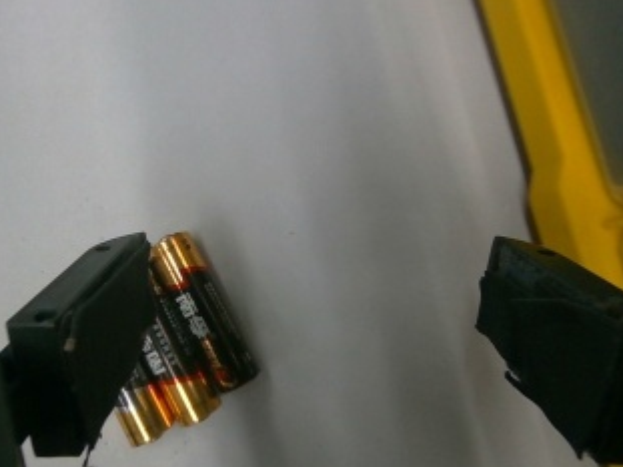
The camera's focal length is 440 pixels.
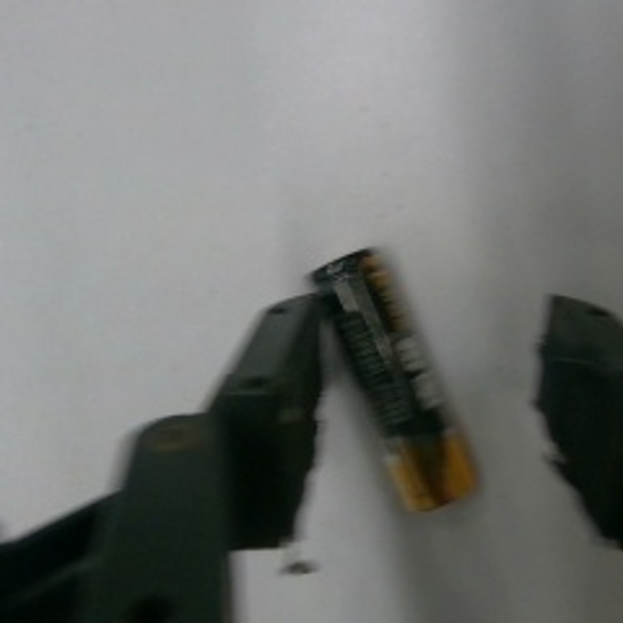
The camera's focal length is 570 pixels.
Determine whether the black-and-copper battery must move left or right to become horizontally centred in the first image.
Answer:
right
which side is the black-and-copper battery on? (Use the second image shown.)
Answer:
right
